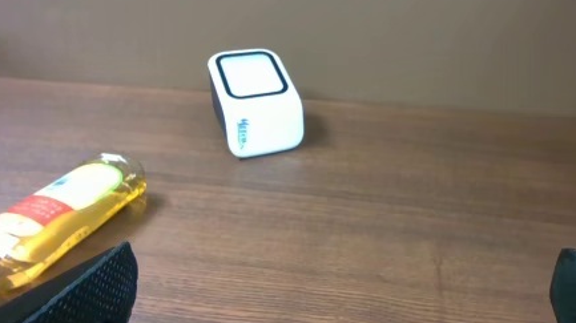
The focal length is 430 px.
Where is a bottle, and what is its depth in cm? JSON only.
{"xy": [19, 243], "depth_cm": 29.9}
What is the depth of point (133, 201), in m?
0.404
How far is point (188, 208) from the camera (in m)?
0.400
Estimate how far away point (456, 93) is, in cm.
61.5
